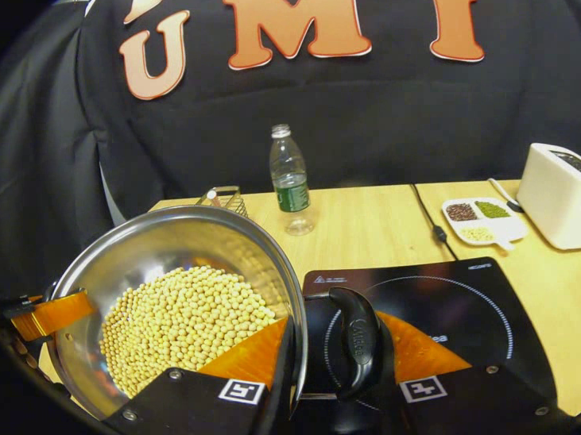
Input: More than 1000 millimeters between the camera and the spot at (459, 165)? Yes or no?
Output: No
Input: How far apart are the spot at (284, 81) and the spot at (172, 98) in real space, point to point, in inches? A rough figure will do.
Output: It comes to 13 inches.
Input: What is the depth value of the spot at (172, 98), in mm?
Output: That's 586 millimeters.
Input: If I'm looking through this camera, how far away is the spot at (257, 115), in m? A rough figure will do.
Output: Around 0.58 meters.
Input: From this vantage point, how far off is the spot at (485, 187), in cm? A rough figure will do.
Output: Roughly 47 centimeters.
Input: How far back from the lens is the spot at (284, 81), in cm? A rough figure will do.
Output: Roughly 52 centimeters from the viewpoint.
